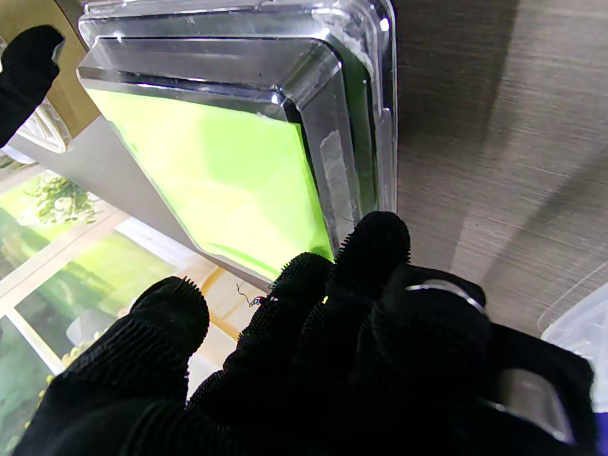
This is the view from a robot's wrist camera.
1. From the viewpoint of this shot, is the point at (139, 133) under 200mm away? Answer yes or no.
yes
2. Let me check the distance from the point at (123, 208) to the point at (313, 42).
511mm
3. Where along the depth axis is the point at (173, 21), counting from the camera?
130mm
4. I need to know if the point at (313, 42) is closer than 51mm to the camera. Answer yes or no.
no
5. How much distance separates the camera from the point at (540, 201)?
139mm
